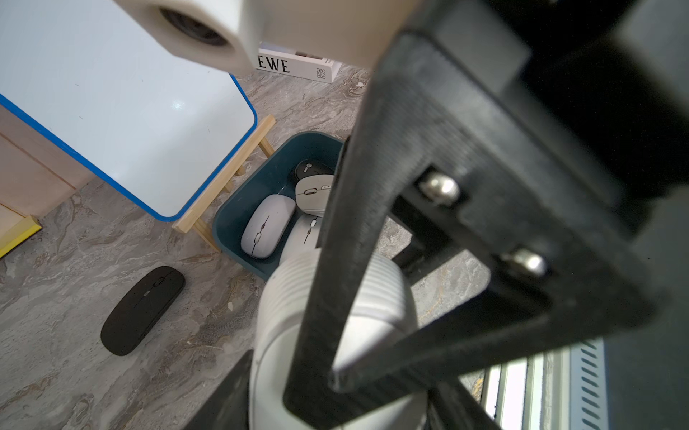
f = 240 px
Q: Reading the image line by line, starting at the top like a page of text, which of the black mouse at <144, 303> or the white mouse at <269, 221> comes earlier?
A: the white mouse
Q: Would sliding the black mouse at <144, 303> rightward in the image start closing the horizontal gap to the white mouse at <269, 221>?
A: yes
Q: Taking rightward in the camera view as positive, is the sideways position of the black mouse at <144, 303> minus that of the gripper positive or negative?
A: negative
Q: Seen from the wrist camera, if a straight sideways move brings the gripper against the white mouse at <269, 221>, which side of the white mouse at <269, 221>, right or left, gets touched?
A: right
